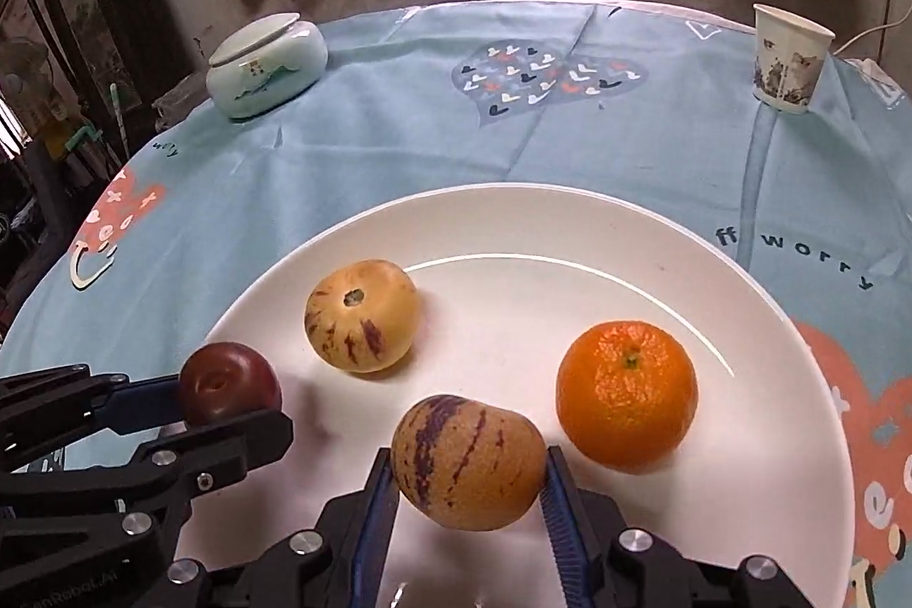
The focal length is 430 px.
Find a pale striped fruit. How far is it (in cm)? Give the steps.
Pixel: (362, 317)
Endpoints: (303, 317), (420, 317)
Size in the image = 420 − 303 = 117 px
Actual size ≈ 4.5 cm
Depth = focal length × actual size / size in the image = 430 × 4.5 / 117 = 16.5 cm
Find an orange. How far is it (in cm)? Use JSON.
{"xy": [627, 396], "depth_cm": 11.7}
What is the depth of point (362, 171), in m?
0.264
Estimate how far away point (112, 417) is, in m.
0.113
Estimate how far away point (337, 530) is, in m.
0.084
